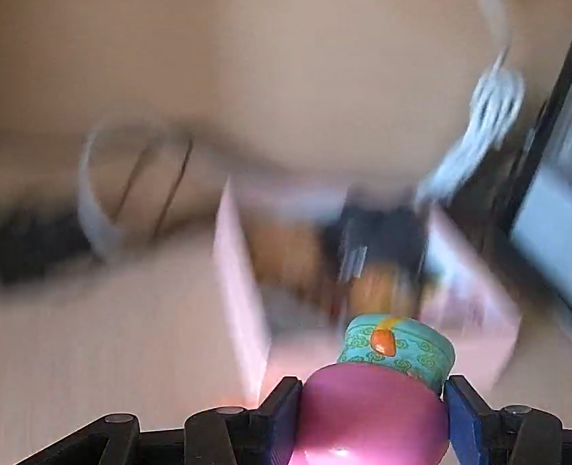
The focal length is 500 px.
foreground pick, pixel [59, 430] vs pixel [0, 86]: Pixel [59, 430]
deeper of pixel [549, 1] and pixel [274, 287]: Pixel [549, 1]
pixel [15, 386] depth estimate: 0.32 m
pixel [565, 36] compared to pixel [431, 337], nearer: Pixel [431, 337]
